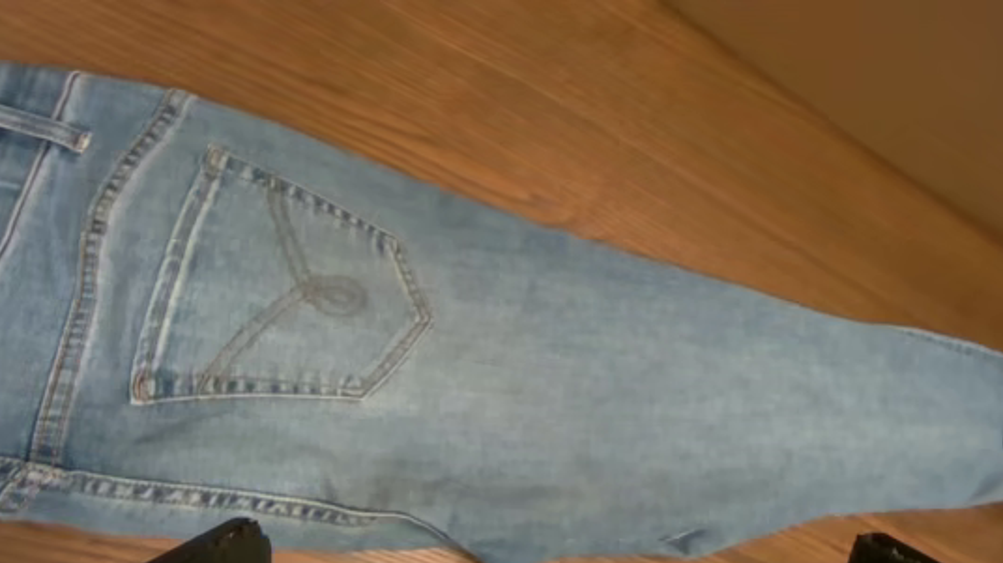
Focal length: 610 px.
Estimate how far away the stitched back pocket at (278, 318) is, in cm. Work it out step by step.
Real size: about 14.2 cm
Endpoints: (162, 268), (393, 369)
Apparent size = sqrt((393 - 162)^2 + (369 - 268)^2) = 252 px
Distance = focal length * real size / apparent size = 610 * 14.2 / 252 = 34.4 cm
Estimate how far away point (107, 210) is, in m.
0.339
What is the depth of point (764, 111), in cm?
58.9
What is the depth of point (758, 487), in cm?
47.9
